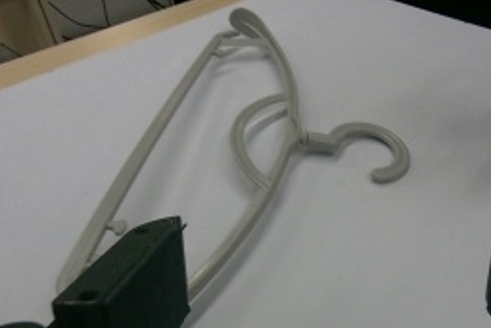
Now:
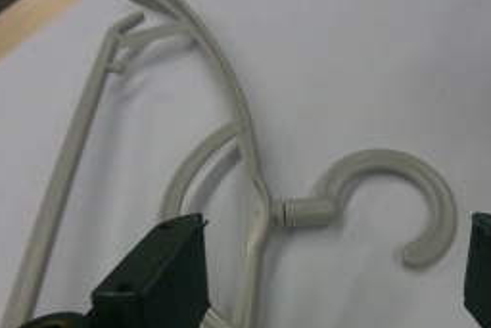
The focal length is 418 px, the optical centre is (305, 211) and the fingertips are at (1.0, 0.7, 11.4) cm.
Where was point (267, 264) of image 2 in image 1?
[289, 165]
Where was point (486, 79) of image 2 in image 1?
[447, 108]
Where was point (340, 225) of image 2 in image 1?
[338, 156]
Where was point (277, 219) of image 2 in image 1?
[302, 140]
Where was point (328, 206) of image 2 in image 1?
[334, 140]
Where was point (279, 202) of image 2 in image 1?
[305, 132]
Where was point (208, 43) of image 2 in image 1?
[278, 55]
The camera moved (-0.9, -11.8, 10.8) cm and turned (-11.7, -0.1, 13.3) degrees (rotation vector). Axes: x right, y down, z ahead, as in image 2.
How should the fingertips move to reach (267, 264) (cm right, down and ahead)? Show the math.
In image 1: (289, 165)
Lens distortion: small
Without the rotation = (289, 165) rotated by (11.7, 0.1, -13.3) degrees = (268, 81)
Disparity in y = 81 - 264 = -183 px
Pixels from centre = 81 - 211 = -130 px
Depth = (focal length * move down - pixels from centre * move ahead) / disparity = (418 * (-11.8) - (-130) * 10.8) / (-183) = (-4932.4 - (-1404)) / (-183) = -3528.4 / (-183) = 19.3 cm
Right of the camera = (x - centre x) * depth / focal length = (267 - 305) * 19.3 / 418 = -1.8 cm
Down from the camera = (y - centre y) * depth / focal length = (264 - 211) * 19.3 / 418 = 2.4 cm
From the fingertips = (right, down, depth) - fingertips = (-1.8, 2.4, 19.3) - (1.0, 0.7, 11.4) = (-2.8, 1.7, 7.9) cm
Between the fingers? no
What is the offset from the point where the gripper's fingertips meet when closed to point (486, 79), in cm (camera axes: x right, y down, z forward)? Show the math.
In image 1: (447, 108)
Lens distortion: small
Without the rotation = (447, 108) rotated by (11.7, 0.1, -13.3) degrees = (420, -22)
Disparity in y = -22 - 79 = -101 px
Pixels from centre = -22 - 211 = -233 px
Depth = (focal length * move down - pixels from centre * move ahead) / disparity = (418 * (-11.8) - (-233) * 10.8) / (-101) = (-4932.4 - (-2516.4)) / (-101) = -2416 / (-101) = 23.9 cm
Right of the camera = (x - centre x) * depth / focal length = (486 - 305) * 23.9 / 418 = 10.3 cm
Down from the camera = (y - centre y) * depth / focal length = (79 - 211) * 23.9 / 418 = -7.5 cm
From the fingertips = (right, down, depth) - fingertips = (10.3, -7.5, 23.9) - (1.0, 0.7, 11.4) = (9.3, -8.2, 12.5) cm
Between the fingers? no
